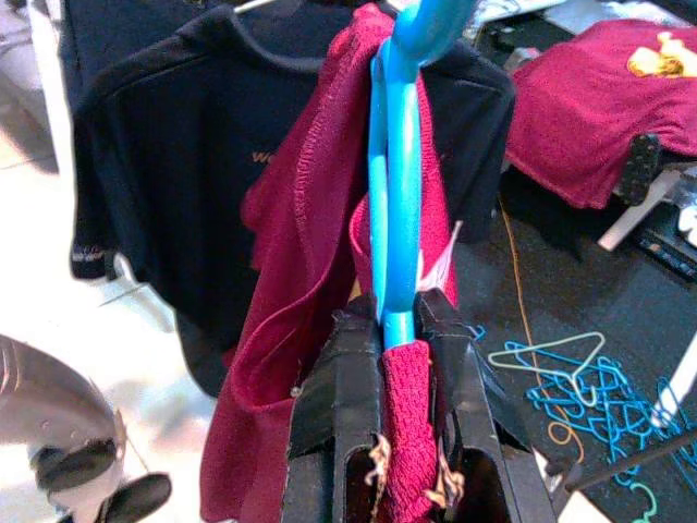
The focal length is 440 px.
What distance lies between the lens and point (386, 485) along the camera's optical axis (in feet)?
0.21

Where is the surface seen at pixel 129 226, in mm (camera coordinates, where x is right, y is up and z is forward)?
(-218, 30, 434)

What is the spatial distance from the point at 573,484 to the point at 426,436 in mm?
923

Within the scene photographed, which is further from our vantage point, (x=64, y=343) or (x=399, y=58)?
(x=64, y=343)

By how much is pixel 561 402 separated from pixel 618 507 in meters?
0.21

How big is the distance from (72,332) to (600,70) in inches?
55.95

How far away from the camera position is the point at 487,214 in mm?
534

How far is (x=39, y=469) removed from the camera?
1.539 ft

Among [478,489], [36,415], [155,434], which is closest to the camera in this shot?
[478,489]

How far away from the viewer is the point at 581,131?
3.673 ft

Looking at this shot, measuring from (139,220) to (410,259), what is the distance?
1.359 feet

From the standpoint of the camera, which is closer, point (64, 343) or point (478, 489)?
point (478, 489)

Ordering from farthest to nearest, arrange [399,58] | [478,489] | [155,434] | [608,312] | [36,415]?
[608,312]
[155,434]
[36,415]
[399,58]
[478,489]

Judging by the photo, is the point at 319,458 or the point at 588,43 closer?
the point at 319,458

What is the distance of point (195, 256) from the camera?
480 mm

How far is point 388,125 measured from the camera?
101 mm

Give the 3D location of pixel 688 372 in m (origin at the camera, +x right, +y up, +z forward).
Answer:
(0.848, -0.289, 1.096)

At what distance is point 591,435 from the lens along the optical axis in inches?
37.96

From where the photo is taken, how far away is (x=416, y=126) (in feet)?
0.33

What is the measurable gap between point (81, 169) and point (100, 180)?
1.8 centimetres

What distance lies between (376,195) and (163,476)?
872 mm

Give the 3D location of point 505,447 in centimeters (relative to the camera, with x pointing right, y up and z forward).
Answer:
(2.3, -2.8, 6.3)

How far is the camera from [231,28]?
31.8 centimetres
